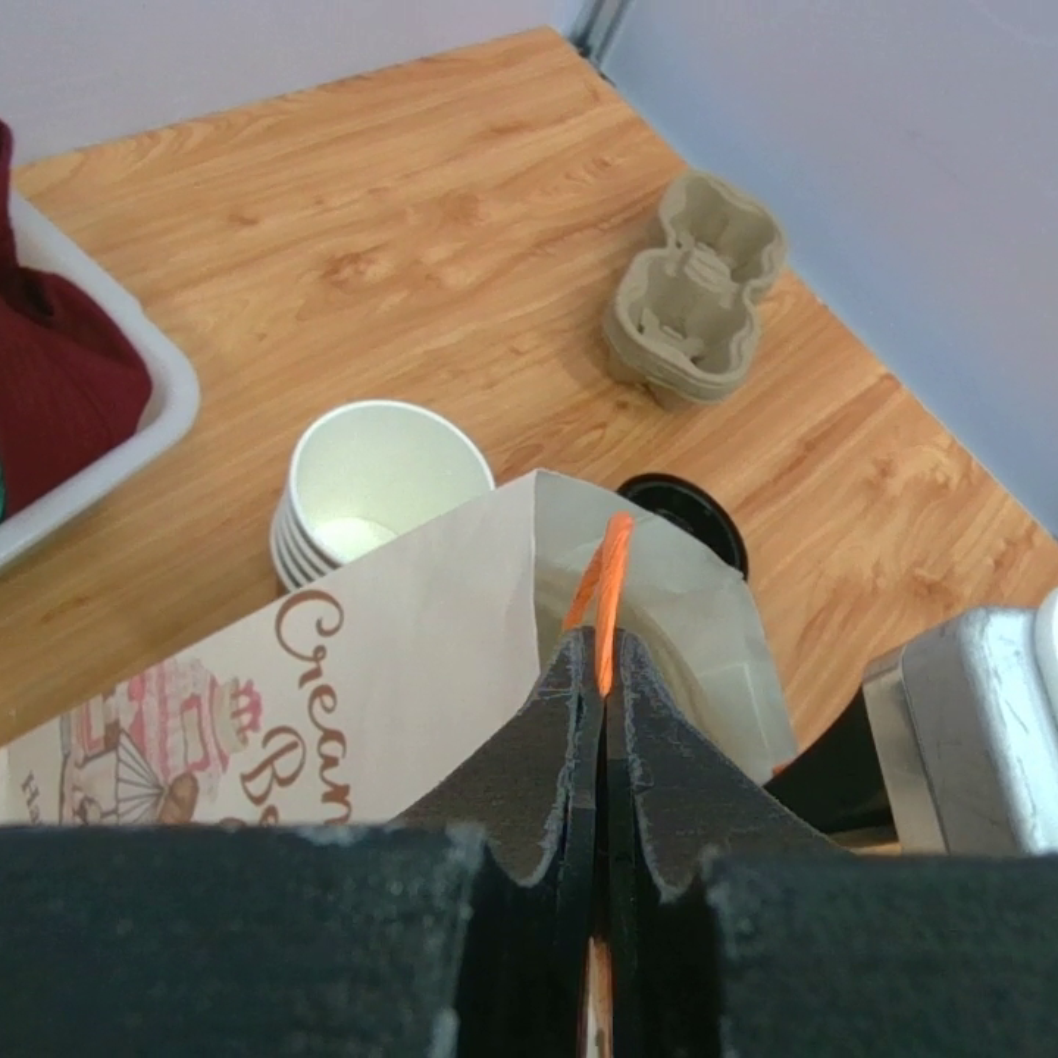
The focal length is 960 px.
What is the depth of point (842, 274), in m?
0.870
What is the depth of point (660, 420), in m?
0.691
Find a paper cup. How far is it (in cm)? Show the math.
Location: (388, 468)
Endpoints: (274, 520), (454, 428)
Span in the image = √((454 - 274)² + (520 - 428)²) = 202 px
Actual span ≈ 8.8 cm
Distance = focal length · actual span / span in the image = 960 · 8.8 / 202 = 41.8 cm
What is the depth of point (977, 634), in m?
0.129
